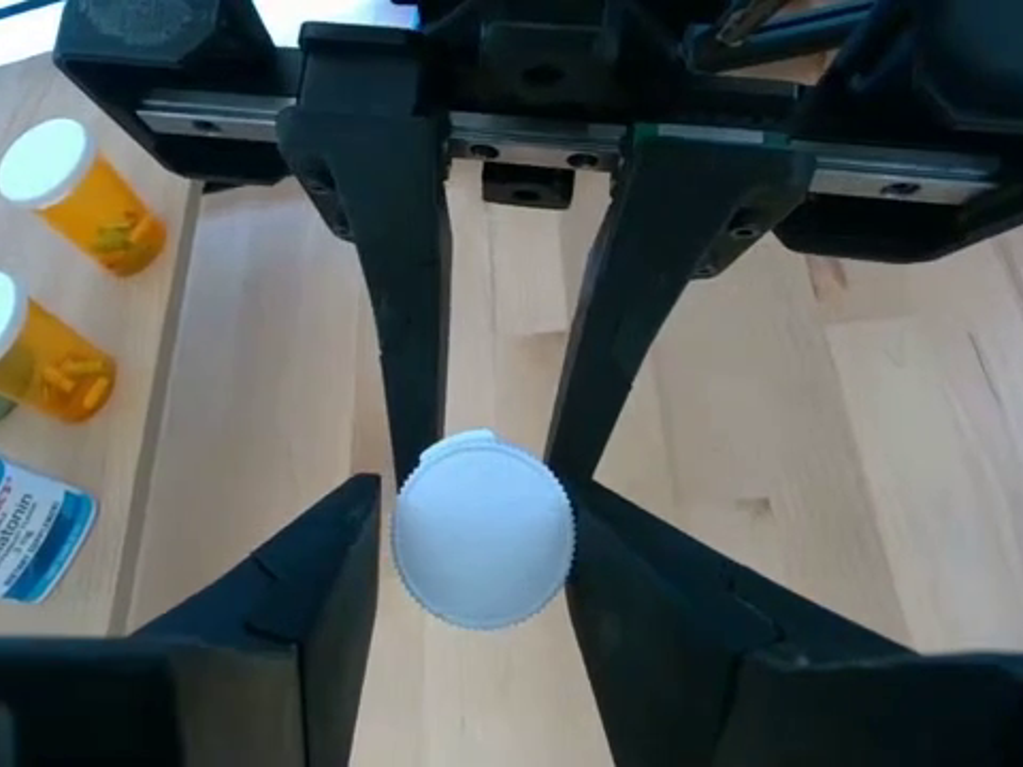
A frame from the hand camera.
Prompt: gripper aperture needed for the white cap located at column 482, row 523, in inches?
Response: 1.0 in

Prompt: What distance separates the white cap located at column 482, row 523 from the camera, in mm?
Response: 94 mm

